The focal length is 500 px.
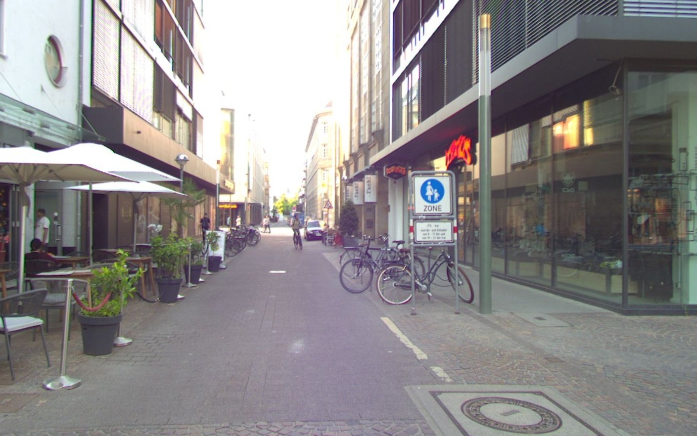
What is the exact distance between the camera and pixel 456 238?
313 inches

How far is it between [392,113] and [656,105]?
1477 centimetres

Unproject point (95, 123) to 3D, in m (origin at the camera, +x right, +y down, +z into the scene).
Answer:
(-7.39, -2.69, 14.08)

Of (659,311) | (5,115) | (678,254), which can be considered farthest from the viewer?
(5,115)

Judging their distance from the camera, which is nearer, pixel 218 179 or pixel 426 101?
pixel 426 101

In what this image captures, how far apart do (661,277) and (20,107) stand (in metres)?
13.1

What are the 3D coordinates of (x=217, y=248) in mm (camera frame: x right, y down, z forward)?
(-4161, 928, 15702)

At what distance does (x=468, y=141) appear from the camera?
46.9 feet

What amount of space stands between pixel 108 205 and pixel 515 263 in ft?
42.4

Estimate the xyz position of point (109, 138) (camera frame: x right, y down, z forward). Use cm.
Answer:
(-696, -225, 1409)

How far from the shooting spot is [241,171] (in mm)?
70468

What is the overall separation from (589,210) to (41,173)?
11.8m

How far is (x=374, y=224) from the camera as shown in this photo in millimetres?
31590

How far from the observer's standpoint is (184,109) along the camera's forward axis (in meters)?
28.0

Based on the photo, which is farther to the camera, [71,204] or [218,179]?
[218,179]

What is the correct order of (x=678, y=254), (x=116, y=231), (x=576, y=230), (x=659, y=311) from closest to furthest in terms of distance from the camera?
(x=659, y=311) → (x=678, y=254) → (x=116, y=231) → (x=576, y=230)

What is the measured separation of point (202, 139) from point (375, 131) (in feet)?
45.5

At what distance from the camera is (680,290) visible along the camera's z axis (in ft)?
29.4

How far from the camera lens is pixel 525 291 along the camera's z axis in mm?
10314

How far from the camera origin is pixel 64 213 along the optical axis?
45.0ft

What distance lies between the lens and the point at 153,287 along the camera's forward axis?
10819 millimetres

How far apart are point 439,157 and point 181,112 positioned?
1476cm

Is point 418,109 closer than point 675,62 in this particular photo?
No
